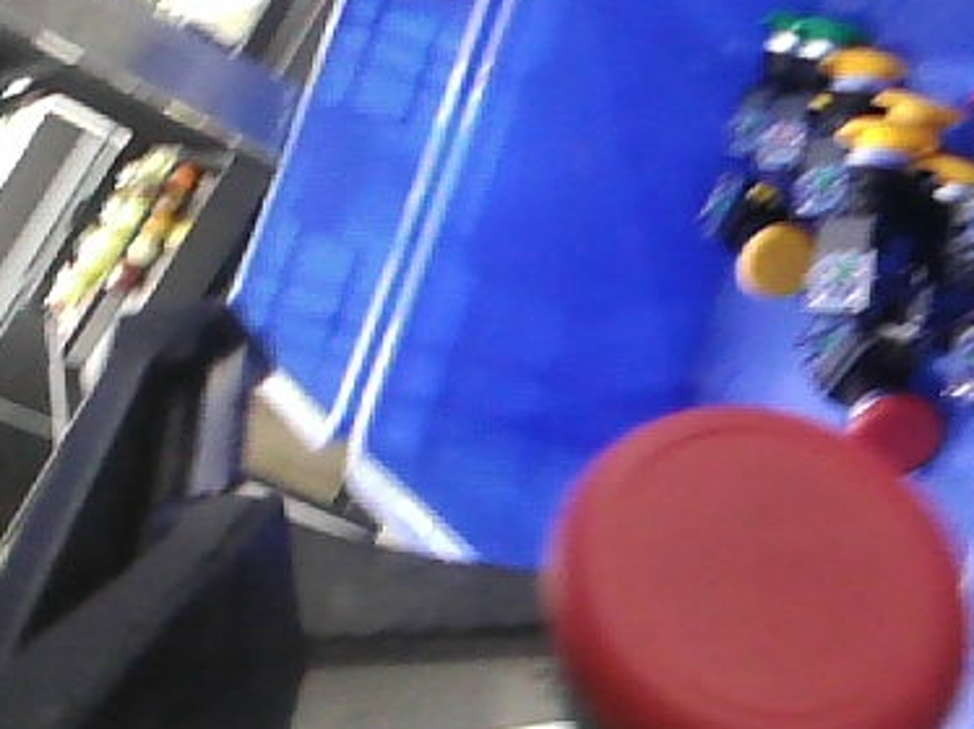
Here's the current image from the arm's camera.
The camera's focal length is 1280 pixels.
**Question:** How big is the sideways gap from the hand to the red button at (759, 615), and which way? Reply in plain English.
**Answer:** Roughly 0.2 inches to the right for the red button at (759, 615).

